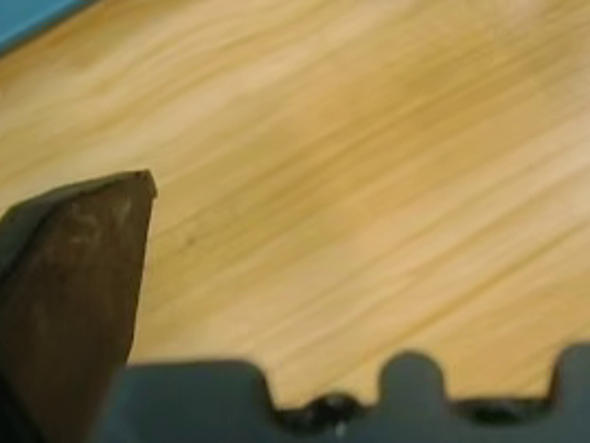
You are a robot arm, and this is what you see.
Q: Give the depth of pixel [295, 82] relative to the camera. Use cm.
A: 28.1 cm
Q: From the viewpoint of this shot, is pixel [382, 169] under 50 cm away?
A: yes
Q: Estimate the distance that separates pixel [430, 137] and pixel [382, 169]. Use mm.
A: 25 mm
